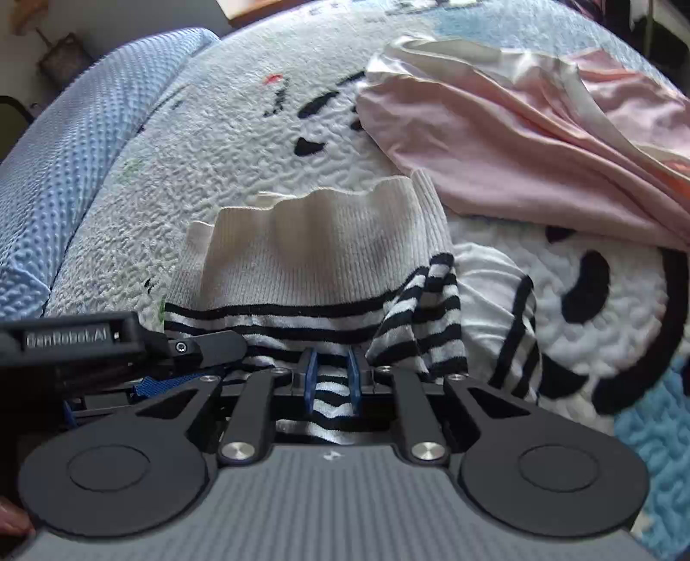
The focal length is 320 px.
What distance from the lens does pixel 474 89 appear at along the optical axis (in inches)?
7.83

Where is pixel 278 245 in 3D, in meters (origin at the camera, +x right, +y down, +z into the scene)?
(-0.038, -0.027, 0.195)

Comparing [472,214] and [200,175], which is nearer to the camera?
[472,214]

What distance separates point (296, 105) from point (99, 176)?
423mm

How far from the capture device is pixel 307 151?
253mm

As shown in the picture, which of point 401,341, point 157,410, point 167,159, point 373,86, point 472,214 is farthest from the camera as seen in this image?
point 167,159

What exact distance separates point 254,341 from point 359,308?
60 mm

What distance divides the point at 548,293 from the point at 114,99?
0.79 meters

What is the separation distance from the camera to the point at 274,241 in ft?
0.65

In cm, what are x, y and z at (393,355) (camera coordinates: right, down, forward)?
(2.1, 2.6, 12.6)

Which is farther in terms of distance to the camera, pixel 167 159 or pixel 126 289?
pixel 167 159

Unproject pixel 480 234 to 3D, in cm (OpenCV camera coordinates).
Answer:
(7.8, -3.1, 16.6)

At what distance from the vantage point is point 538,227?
155mm

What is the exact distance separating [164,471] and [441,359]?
0.11m

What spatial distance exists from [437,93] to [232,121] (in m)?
0.26

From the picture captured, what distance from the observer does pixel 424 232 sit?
6.53 inches

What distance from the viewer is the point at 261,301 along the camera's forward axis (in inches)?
7.21

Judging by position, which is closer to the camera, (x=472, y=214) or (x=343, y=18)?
(x=472, y=214)

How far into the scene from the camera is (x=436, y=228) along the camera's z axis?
166mm

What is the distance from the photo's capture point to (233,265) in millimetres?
201

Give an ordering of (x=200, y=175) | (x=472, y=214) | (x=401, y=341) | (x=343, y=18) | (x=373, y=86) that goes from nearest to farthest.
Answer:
(x=401, y=341) → (x=472, y=214) → (x=373, y=86) → (x=200, y=175) → (x=343, y=18)

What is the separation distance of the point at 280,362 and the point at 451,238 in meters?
0.11

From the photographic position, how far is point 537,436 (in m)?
0.06
